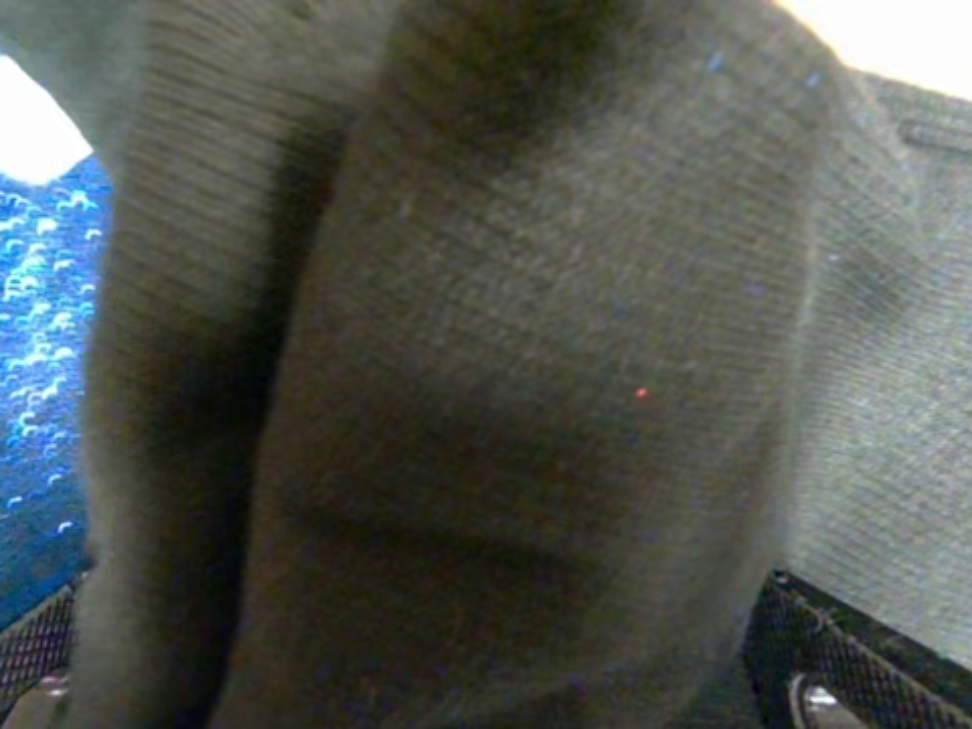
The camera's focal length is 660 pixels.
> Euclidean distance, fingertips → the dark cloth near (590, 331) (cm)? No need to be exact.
4 cm.
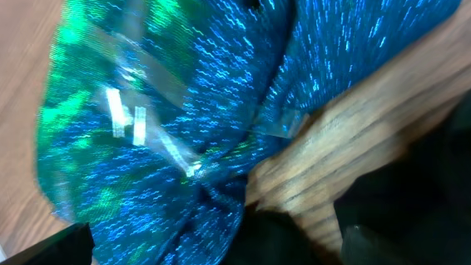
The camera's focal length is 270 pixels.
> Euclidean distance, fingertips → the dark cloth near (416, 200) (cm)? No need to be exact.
10 cm.
